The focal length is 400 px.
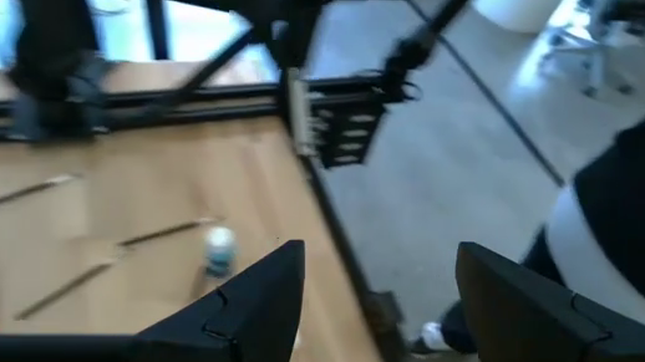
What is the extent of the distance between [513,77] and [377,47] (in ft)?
3.19

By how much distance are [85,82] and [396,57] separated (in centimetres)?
54.3

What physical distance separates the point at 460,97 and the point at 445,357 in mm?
1587

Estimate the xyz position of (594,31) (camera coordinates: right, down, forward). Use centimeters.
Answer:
(193.8, -106.5, 277.1)

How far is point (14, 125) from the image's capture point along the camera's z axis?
0.62 meters

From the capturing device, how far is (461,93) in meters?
2.47

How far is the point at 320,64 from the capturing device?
234.5 cm

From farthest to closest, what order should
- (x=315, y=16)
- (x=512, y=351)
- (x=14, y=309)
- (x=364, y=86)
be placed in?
(x=364, y=86) > (x=14, y=309) > (x=315, y=16) > (x=512, y=351)

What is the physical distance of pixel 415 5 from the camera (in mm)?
3063

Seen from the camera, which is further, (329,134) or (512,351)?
(329,134)

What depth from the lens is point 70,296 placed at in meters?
0.51

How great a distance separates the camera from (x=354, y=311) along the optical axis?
0.57m

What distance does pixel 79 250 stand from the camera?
21.62 inches

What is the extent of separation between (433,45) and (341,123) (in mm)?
240

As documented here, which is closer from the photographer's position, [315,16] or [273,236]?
[315,16]

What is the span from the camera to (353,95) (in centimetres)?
83.7

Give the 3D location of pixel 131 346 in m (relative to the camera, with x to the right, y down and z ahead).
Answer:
(-0.017, 0.015, 0.036)

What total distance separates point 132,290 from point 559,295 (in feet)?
1.82

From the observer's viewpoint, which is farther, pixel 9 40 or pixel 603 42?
pixel 603 42

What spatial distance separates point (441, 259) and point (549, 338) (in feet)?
5.58

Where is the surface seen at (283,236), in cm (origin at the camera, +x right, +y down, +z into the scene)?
(-6.0, 8.6, 62.4)

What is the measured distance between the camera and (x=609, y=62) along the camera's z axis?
3.02 metres

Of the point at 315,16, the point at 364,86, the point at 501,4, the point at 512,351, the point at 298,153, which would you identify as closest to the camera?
the point at 512,351
